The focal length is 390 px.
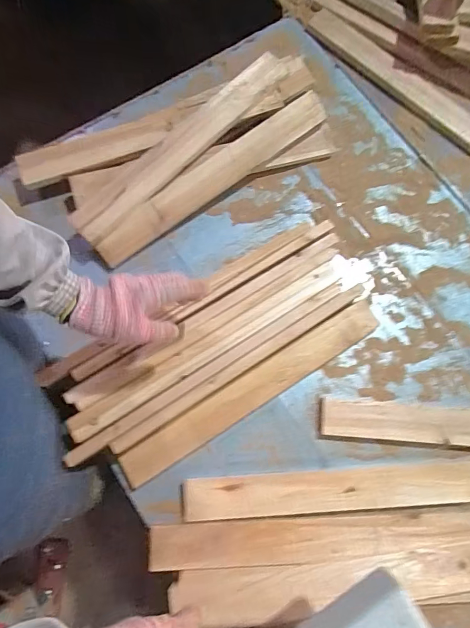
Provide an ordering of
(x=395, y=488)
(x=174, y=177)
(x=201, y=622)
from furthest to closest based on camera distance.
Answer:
(x=174, y=177) → (x=395, y=488) → (x=201, y=622)

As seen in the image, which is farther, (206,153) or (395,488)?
(206,153)

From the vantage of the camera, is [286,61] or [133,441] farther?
[286,61]

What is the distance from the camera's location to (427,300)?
2.289 feet

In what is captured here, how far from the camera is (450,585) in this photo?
1.825 feet

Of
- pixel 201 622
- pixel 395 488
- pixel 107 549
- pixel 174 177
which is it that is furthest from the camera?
pixel 107 549

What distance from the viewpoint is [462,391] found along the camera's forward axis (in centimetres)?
66.2

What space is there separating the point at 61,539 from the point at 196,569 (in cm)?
94.0

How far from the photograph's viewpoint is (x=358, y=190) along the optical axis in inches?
29.33

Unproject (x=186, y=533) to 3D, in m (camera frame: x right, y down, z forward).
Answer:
(-0.074, 0.333, 0.590)

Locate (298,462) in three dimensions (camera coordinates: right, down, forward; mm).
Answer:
(104, 242, 635)

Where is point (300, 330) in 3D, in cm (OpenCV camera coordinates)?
(10.6, 2.6, 62.5)

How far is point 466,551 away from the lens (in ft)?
1.88

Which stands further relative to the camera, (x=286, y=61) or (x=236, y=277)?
(x=286, y=61)

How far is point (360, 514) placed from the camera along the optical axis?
600 mm

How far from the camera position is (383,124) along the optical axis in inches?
30.28

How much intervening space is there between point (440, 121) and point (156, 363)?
710 mm

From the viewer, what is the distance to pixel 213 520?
59.6 centimetres

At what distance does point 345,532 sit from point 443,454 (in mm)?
208

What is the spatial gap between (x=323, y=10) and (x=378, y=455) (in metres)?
0.86

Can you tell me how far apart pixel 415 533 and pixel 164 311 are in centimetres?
51.7

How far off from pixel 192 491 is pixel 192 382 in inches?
6.77

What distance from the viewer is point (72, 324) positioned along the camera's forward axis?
470mm
